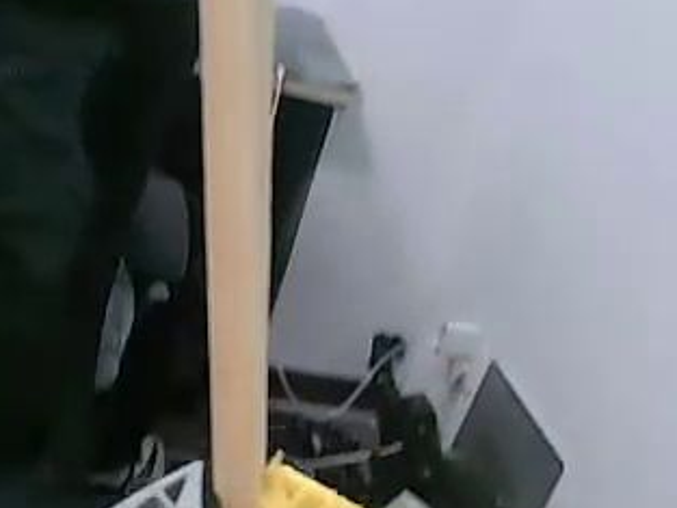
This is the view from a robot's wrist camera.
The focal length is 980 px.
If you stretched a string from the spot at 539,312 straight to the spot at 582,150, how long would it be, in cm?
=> ~22.4 cm
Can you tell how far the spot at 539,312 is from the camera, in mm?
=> ~1362 mm
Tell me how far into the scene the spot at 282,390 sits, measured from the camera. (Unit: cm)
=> ~177.0 cm
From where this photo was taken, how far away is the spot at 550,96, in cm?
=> ~142.1 cm
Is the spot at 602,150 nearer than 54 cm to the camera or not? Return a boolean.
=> false
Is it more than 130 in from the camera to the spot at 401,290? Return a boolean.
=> false
